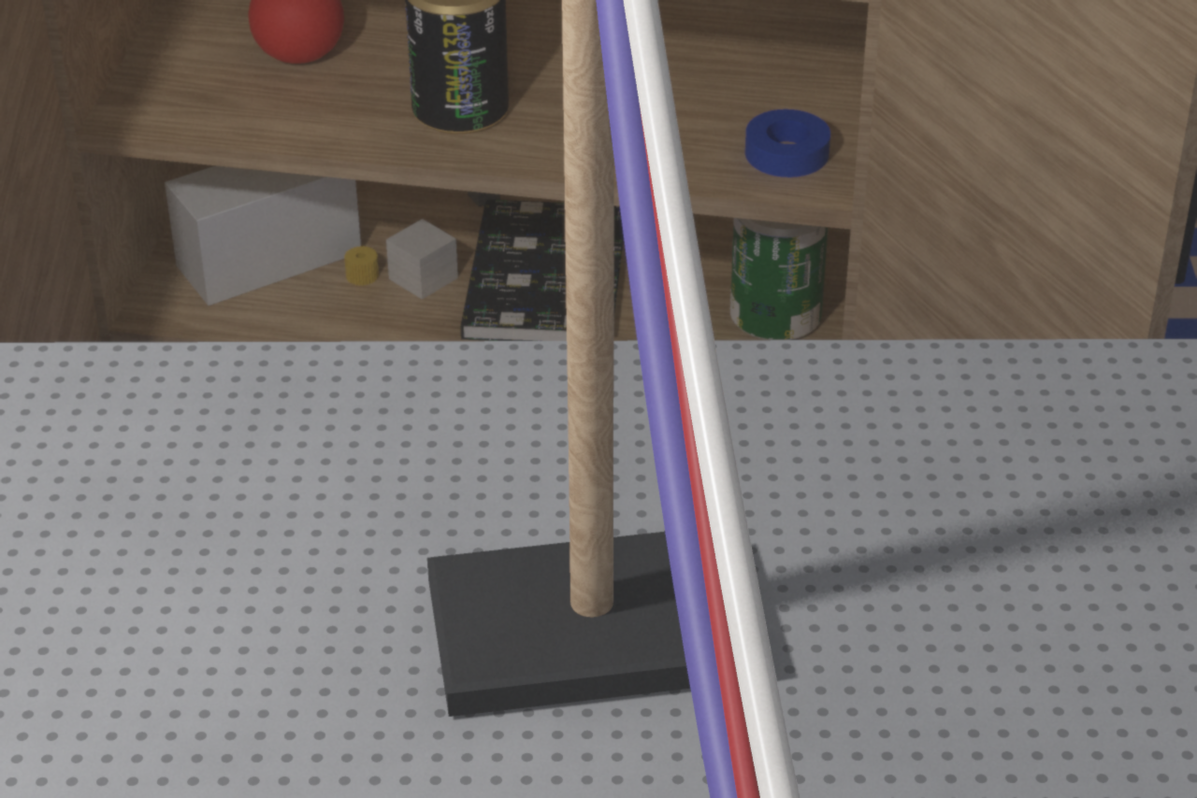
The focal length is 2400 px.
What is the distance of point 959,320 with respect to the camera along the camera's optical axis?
165.4 cm

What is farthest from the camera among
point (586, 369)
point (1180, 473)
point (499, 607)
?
point (1180, 473)

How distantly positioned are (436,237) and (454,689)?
1.194 meters

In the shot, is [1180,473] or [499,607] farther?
[1180,473]

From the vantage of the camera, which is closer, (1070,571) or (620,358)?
(1070,571)

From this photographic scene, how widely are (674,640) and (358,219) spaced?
128.6 centimetres

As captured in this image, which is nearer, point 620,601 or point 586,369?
point 586,369

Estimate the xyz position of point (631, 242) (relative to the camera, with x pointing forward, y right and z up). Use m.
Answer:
(0.595, 0.008, 0.039)

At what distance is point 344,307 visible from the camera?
1.948 metres

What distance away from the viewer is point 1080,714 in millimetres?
795

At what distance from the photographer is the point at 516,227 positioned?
2009 millimetres

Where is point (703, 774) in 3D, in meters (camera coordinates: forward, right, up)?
(0.775, 0.034, -0.121)

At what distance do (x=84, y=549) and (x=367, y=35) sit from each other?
3.648 feet

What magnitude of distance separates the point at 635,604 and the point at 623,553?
0.025 meters

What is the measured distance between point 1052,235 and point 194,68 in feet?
2.359

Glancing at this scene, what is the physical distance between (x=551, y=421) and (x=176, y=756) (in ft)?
0.679

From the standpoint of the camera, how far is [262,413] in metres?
0.916

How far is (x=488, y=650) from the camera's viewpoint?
79.7 centimetres

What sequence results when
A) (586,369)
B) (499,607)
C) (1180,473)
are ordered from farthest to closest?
(1180,473)
(499,607)
(586,369)

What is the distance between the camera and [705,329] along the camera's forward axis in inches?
21.20

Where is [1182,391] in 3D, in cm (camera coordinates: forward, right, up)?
(92.4, 22.5, 0.3)

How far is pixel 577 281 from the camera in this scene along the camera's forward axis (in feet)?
2.363

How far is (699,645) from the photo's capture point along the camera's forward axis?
0.564m
